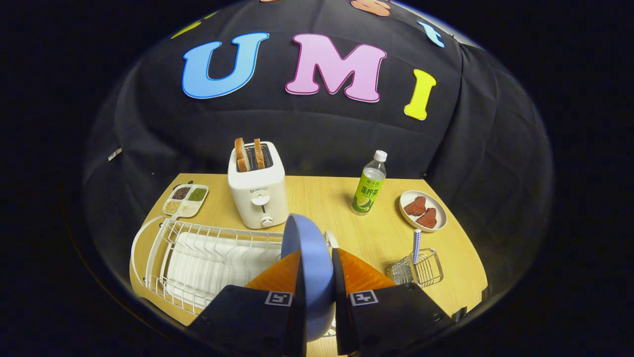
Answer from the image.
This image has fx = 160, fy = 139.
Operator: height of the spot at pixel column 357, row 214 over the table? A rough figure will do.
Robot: It's 0 centimetres up.
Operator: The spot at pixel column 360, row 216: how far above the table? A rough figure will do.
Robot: It's 0 centimetres up.
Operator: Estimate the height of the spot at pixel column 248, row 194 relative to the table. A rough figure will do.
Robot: Its height is 14 centimetres.
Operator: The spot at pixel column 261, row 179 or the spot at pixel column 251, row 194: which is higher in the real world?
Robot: The spot at pixel column 261, row 179 is higher.
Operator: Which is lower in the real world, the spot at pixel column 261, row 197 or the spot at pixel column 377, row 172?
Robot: The spot at pixel column 261, row 197 is lower.
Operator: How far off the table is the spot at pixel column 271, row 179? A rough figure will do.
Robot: It's 16 centimetres up.
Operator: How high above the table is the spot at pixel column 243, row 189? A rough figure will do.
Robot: It's 16 centimetres up.
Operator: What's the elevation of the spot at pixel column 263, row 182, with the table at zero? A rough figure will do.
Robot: Its height is 16 centimetres.
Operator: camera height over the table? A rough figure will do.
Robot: It's 37 centimetres up.
